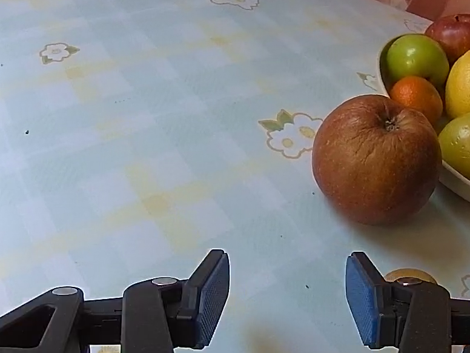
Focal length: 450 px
<question>Of two statements, 'the bowl at (453, 179) is left of the centre' and 'the bowl at (453, 179) is right of the centre', which is false, the first or the second?
1. the second
2. the first</question>
<answer>2.</answer>
<question>Which way should the gripper drift, left or right, to bump into the bowl at (453, 179)?
1. right
2. left</question>
<answer>1.</answer>
